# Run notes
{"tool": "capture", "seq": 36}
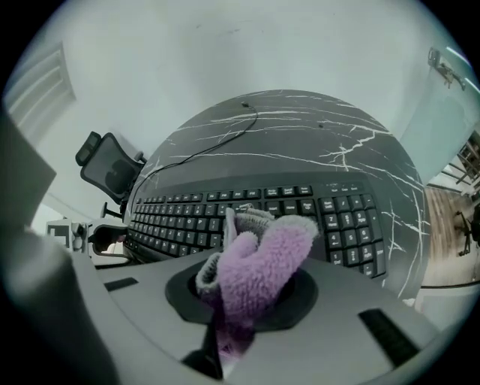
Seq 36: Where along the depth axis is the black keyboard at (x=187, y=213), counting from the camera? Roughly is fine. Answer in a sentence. The black keyboard at (x=187, y=213) is at a depth of 15 centimetres.
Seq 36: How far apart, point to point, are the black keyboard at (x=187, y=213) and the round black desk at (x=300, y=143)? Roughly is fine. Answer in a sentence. In the real scene, the black keyboard at (x=187, y=213) and the round black desk at (x=300, y=143) are separated by 23 centimetres, point to point.
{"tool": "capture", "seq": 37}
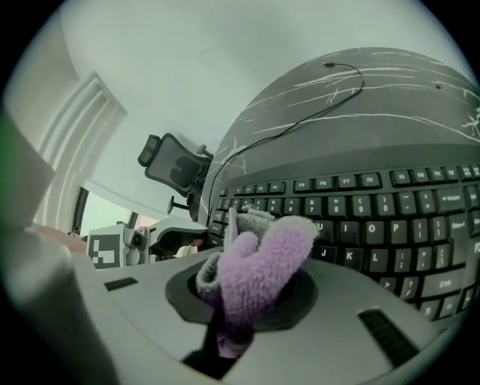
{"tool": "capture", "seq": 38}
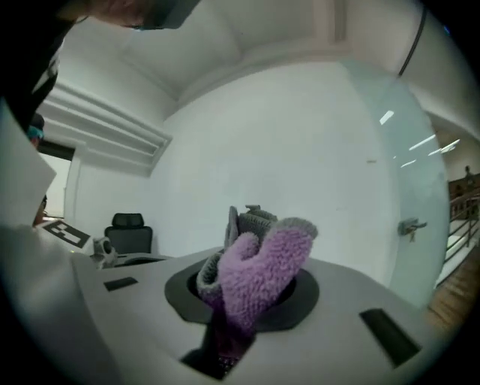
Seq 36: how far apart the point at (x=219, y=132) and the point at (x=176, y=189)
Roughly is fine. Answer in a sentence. Measured point to point, the point at (x=219, y=132) and the point at (x=176, y=189) are 20 centimetres apart.
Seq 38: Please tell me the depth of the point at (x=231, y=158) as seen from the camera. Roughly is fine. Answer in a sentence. The point at (x=231, y=158) is at a depth of 84 centimetres.
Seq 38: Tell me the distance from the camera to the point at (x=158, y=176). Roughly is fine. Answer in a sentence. From where the picture was taken, the point at (x=158, y=176) is about 123 centimetres away.
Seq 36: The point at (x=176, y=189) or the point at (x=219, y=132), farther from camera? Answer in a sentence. Between the point at (x=176, y=189) and the point at (x=219, y=132), the object deeper in the scene is the point at (x=219, y=132).
